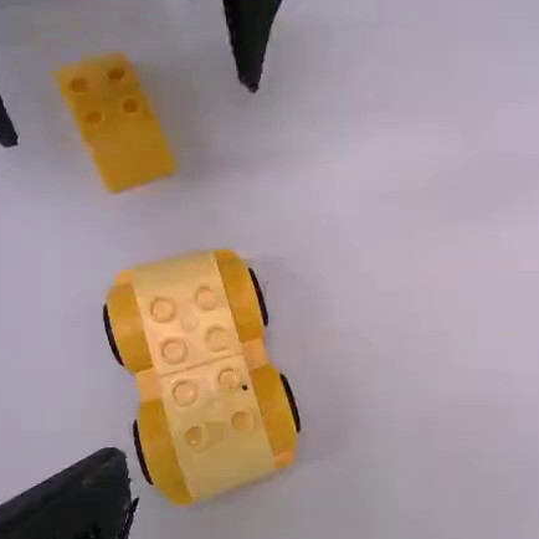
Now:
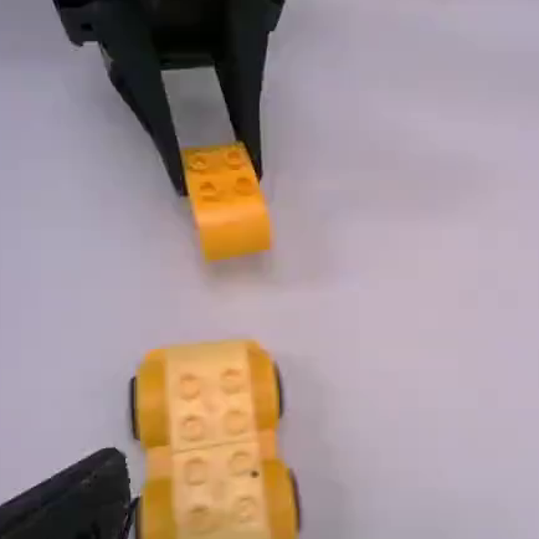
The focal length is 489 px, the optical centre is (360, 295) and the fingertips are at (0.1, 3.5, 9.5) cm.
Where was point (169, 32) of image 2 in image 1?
out of view
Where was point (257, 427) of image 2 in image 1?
[241, 341]
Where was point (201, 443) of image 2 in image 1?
[186, 365]
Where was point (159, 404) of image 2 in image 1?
[136, 329]
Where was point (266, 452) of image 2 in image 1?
[254, 363]
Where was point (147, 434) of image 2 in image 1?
[129, 359]
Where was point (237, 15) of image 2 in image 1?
out of view
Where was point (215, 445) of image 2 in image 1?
[200, 364]
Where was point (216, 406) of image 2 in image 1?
[195, 326]
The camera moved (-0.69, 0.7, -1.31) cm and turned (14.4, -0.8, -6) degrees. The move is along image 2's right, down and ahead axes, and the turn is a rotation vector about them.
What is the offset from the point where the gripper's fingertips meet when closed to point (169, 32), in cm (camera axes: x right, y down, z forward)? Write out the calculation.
Same point in image 1: out of view, so can't triangulate
Estimated depth ≈ 23.8 cm
Right of the camera = (x - centre x) · depth / focal length = (169 - 360) · 23.8 / 489 = -9.3 cm
Down from the camera = (y - centre y) · depth / focal length = (32 - 295) · 23.8 / 489 = -12.8 cm
Offset = (right, down, depth) - fingertips = (-9.3, -12.8, 23.8) - (0.1, 3.5, 9.5) = (-9.4, -16.3, 14.3) cm
Between the fingers? no
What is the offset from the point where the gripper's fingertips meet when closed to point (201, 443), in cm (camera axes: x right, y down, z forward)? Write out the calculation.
Same point in image 1: (186, 365)
Lens distortion: small
With the camera's turn undone = (186, 365) rotated by (-14.4, 0.8, 6) degrees = (169, 477)
Shift in y = 477 - 443 = 34 px
Pixels from centre = 477 - 295 = 182 px
Depth = (focal length · move down - pixels from centre · move ahead) / shift = (489 · 0.7 - 182 · (-1.31)) / 34 = (342.3 - (-238.42)) / 34 = 580.72 / 34 = 17.1 cm
Right of the camera = (x - centre x) · depth / focal length = (201 - 360) · 17.1 / 489 = -5.6 cm
Down from the camera = (y - centre y) · depth / focal length = (443 - 295) · 17.1 / 489 = 5.2 cm
Offset = (right, down, depth) - fingertips = (-5.6, 5.2, 17.1) - (0.1, 3.5, 9.5) = (-5.7, 1.7, 7.6) cm
Between the fingers? no
